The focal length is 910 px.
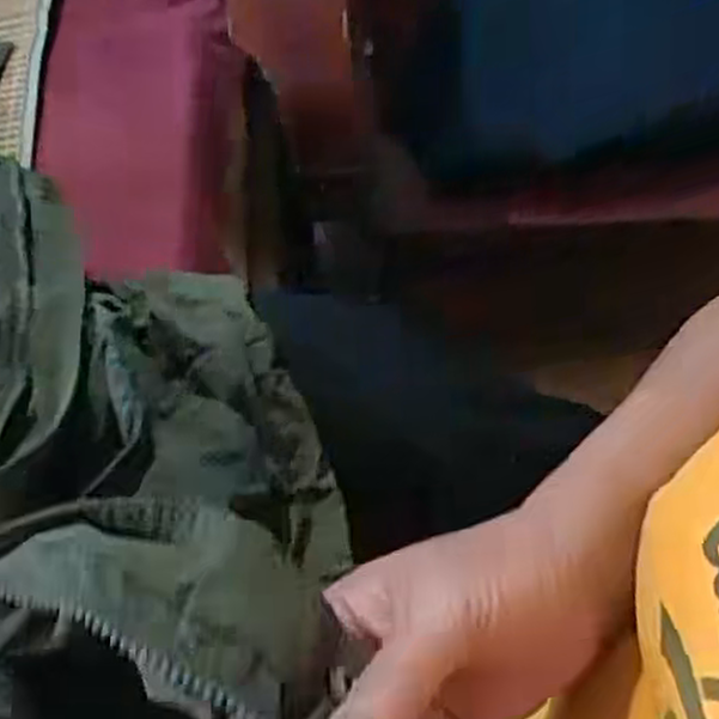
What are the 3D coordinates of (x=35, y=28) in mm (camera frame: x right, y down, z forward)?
(-221, -225, 648)

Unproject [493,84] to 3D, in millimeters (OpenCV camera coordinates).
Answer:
(117, -235, 802)

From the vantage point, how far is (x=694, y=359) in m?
0.394

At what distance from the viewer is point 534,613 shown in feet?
0.999

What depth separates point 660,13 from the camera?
2.625ft

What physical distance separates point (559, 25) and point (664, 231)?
0.225 metres

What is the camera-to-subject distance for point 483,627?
29.5 centimetres

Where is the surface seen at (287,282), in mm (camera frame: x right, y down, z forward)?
(-49, -52, 642)

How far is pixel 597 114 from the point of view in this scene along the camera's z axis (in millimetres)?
751

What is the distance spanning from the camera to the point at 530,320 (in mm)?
700

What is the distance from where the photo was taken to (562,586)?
0.309 metres

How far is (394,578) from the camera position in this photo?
1.036 ft

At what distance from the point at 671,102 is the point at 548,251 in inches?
6.93

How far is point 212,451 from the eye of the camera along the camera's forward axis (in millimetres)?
401
